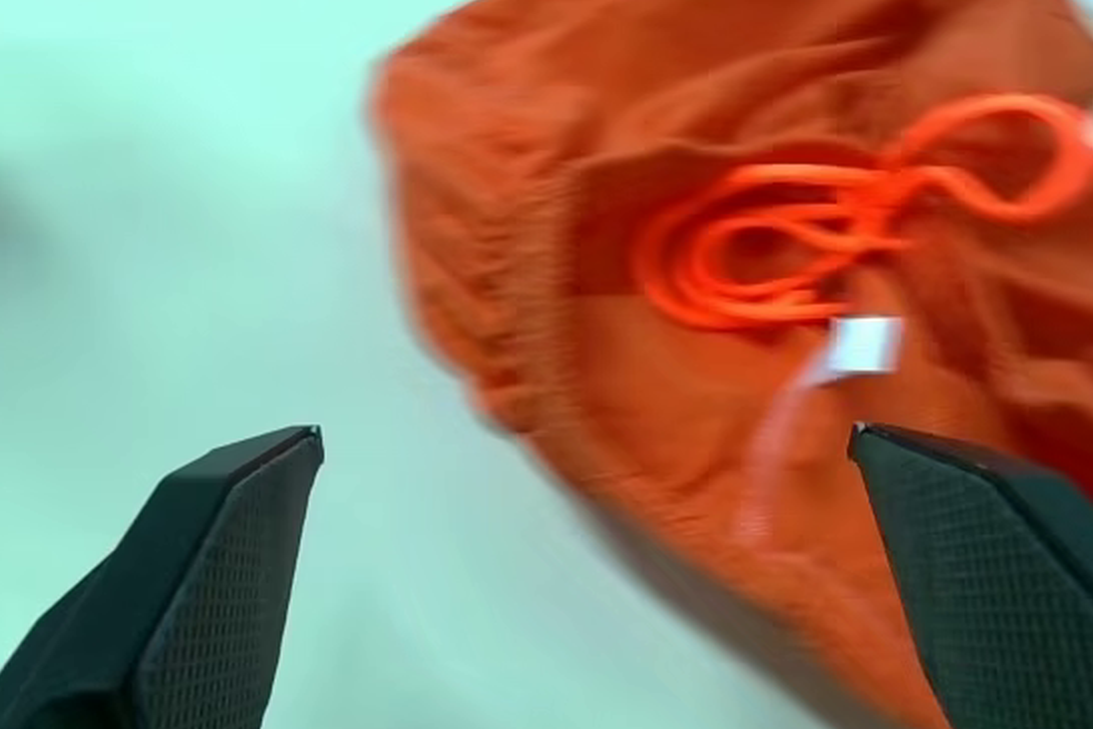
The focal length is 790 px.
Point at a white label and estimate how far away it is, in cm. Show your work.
Position in the image: (859, 345)
Opposite edges: (823, 349), (899, 349)
Apparent span = 899 - 823 = 76 px
True span: about 1.9 cm
Distance from the camera = focal length * true span / apparent span = 790 * 1.9 / 76 = 19.8 cm
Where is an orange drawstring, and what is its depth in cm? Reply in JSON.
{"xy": [819, 227], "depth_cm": 19.6}
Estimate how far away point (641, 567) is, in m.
0.165
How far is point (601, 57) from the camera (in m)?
0.249
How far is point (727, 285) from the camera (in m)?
0.203
